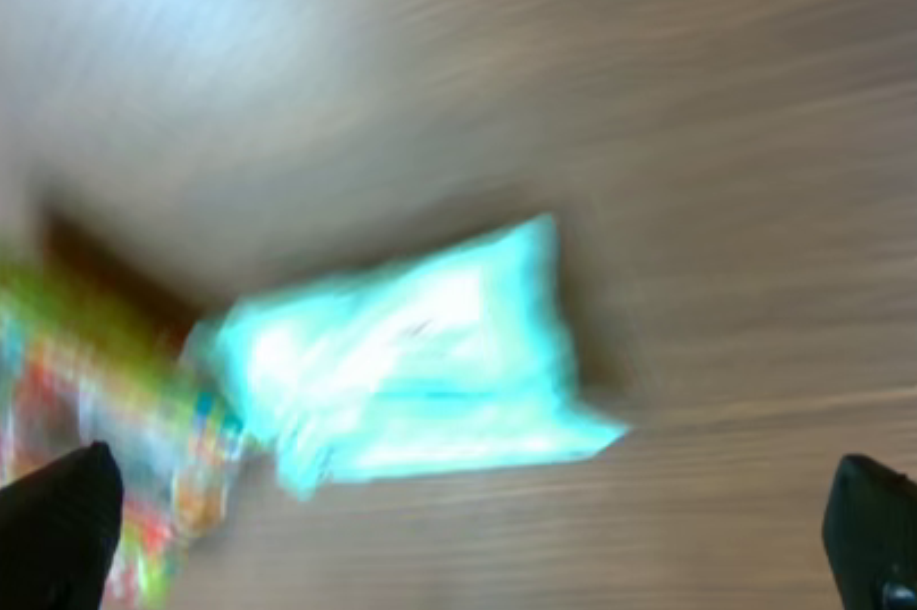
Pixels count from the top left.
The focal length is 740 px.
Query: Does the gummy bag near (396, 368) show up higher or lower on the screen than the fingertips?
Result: higher
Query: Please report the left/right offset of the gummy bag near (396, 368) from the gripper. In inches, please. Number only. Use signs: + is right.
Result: -1.0
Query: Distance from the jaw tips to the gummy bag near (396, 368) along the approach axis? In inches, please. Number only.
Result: 4.7
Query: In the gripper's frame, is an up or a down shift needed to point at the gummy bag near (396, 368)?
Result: down
